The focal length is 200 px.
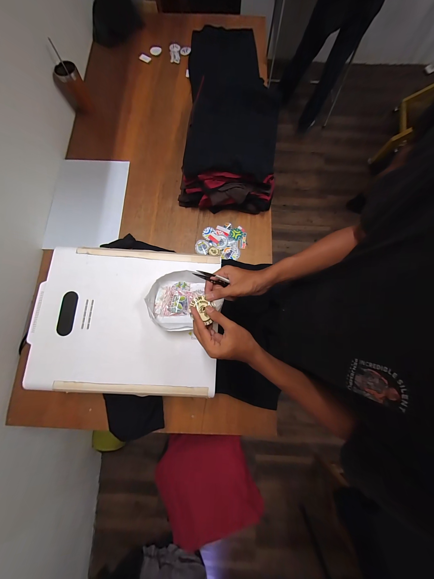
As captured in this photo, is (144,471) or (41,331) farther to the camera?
(144,471)

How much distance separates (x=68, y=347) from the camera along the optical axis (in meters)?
0.531

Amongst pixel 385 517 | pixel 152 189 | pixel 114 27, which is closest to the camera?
pixel 152 189

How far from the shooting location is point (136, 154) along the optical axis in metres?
0.877

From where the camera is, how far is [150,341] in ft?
1.808

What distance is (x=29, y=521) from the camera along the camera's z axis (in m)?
1.050

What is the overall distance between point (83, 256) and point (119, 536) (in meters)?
1.781

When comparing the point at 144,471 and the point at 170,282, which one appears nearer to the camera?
the point at 170,282

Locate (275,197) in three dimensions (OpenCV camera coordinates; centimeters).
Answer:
(50.0, -78.5, 167.3)

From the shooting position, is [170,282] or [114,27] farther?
[114,27]

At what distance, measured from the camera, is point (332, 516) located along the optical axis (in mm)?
1175

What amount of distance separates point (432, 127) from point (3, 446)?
9.847ft

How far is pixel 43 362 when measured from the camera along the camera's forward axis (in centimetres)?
52.4

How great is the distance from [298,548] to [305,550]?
4.1cm

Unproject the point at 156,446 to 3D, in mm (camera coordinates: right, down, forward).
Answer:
(-436, 1127, 1407)

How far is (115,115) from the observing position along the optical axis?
34.79 inches

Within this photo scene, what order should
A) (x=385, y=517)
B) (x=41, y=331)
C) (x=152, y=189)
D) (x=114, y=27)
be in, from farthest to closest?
(x=385, y=517)
(x=114, y=27)
(x=152, y=189)
(x=41, y=331)

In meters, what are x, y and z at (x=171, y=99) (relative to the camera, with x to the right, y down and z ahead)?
(-0.214, -0.899, 0.926)

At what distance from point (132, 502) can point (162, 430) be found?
3.851ft

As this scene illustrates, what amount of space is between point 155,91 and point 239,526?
193.8 cm

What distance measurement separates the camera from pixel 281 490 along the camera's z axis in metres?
1.270

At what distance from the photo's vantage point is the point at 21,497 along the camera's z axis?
3.570ft

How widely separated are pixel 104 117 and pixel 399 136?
86.72 inches
